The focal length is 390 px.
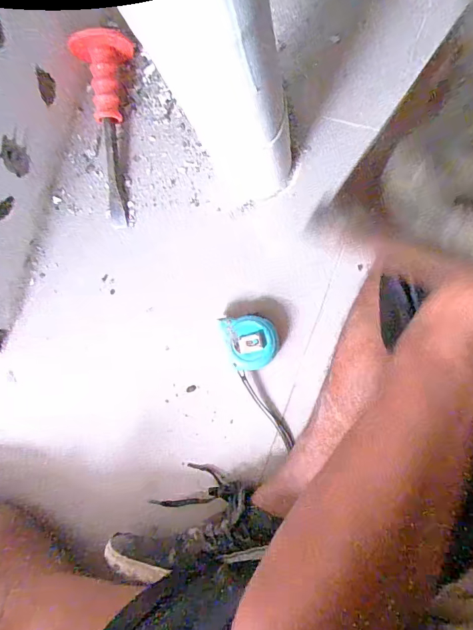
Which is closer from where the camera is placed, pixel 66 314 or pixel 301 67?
pixel 301 67

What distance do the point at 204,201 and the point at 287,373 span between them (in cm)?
24.5

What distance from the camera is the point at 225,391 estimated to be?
1.661 ft

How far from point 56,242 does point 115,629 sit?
0.443 metres

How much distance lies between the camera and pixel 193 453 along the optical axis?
0.504 m

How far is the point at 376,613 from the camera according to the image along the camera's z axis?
215mm

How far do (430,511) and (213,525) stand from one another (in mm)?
271

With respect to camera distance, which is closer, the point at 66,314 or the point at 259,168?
the point at 259,168

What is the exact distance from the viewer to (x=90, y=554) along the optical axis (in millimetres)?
560

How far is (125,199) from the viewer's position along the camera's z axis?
520 millimetres

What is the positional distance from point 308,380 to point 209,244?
0.699ft

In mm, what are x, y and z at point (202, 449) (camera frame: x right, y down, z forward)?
(-43, 173, 502)

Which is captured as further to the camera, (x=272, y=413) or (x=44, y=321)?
(x=44, y=321)

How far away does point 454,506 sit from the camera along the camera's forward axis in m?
0.234

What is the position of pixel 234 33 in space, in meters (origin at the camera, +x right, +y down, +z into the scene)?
(-0.002, -0.348, 0.485)

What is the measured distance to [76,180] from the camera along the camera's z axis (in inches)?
20.94

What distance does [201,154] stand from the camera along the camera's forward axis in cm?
50.3

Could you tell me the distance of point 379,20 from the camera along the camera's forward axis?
47.2 centimetres

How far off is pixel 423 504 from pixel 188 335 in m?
0.340

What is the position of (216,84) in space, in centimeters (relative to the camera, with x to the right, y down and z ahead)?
(-2.4, -28.7, 48.8)

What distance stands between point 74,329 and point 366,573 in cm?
48.3
